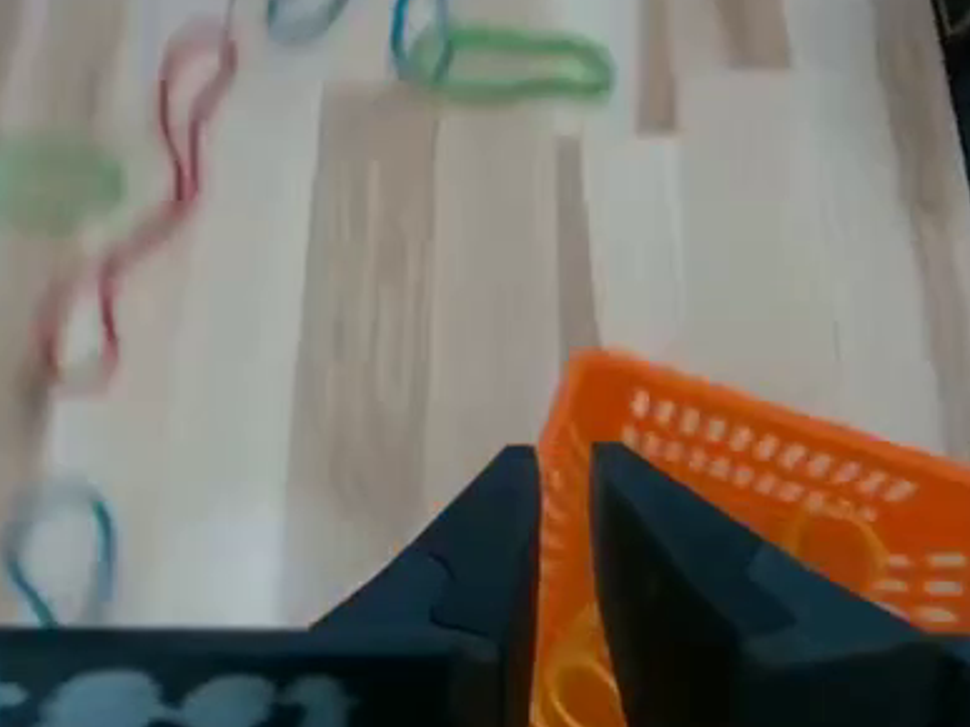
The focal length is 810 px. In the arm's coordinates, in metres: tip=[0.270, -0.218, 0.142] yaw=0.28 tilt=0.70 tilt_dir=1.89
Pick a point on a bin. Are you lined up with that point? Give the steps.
Bin: at (788, 505)
Spot straight below the gripper: (545, 568)
Gap right in the image ≈ 0.071 m
Gap up in the image ≈ 0.016 m
Image right, in the arm's axes = (cos(yaw), sin(yaw)) = (cos(0.28), sin(0.28)) = (0.961, 0.276)
Image up, in the arm's axes = (-sin(yaw), cos(yaw)) = (-0.276, 0.961)
Move = gap right · image right + gap up · image up = 0.071 · (0.961, 0.276) + 0.016 · (-0.276, 0.961) = (0.064, 0.035) m
Goal = tip + move = (0.270, -0.218) + (0.064, 0.035) = (0.334, -0.183) m
Distance to move = √(0.064² + 0.035²) = 0.073 m
Lined up (within 0.02 m)? 0.073 ≥ 0.02, so no
